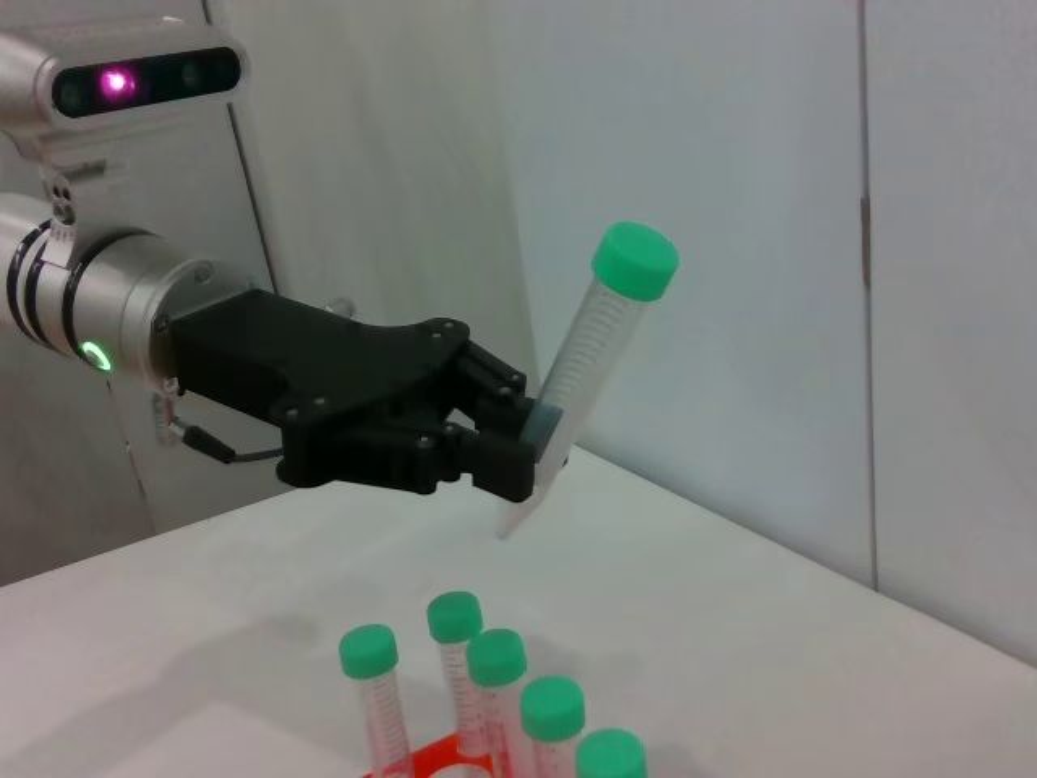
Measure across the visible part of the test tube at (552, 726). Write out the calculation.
Real size ~ 1.9 cm
Edge pixels: (524, 726), (582, 726)
Size in the image = 582 - 524 = 58 px
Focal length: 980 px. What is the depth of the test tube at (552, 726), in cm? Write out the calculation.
Distance = focal length * real size / size in the image = 980 * 1.9 / 58 = 32.1 cm
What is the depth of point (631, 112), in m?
0.671
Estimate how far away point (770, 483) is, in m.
0.647
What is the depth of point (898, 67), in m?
0.472
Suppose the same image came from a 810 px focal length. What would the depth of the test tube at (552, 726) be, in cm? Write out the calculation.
Distance = focal length * real size / size in the image = 810 * 1.9 / 58 = 26.5 cm
